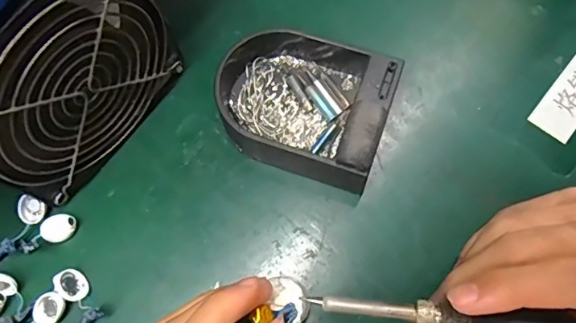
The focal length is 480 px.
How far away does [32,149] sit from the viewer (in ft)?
0.760

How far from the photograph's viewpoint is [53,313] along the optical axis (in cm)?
26.1

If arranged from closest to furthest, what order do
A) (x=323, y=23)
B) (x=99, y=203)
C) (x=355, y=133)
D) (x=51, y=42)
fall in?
(x=51, y=42)
(x=355, y=133)
(x=99, y=203)
(x=323, y=23)

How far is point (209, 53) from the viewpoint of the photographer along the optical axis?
0.313 m

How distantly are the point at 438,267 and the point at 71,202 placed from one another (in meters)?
0.216

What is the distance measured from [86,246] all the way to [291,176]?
125 millimetres

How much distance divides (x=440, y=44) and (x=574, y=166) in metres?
0.109

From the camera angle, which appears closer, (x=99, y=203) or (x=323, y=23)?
(x=99, y=203)

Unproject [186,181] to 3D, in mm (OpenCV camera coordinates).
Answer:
(-61, 12, 288)

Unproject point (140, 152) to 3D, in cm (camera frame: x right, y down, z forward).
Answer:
(-9.0, -0.6, 29.5)

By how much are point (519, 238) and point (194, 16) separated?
9.30 inches

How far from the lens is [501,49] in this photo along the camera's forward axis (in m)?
0.313

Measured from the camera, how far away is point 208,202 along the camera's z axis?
283 millimetres

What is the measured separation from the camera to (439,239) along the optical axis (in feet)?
0.904

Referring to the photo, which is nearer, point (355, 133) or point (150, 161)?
point (355, 133)

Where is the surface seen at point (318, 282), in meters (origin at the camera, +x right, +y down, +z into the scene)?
(0.017, 0.067, 0.267)

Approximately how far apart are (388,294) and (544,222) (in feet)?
0.289

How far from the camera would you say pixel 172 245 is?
0.907ft

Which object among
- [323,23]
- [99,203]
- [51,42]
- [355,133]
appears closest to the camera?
[51,42]

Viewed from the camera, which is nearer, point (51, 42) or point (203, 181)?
point (51, 42)

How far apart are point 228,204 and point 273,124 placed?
0.054 metres

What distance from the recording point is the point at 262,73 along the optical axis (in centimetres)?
30.0

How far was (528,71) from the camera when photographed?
308 mm
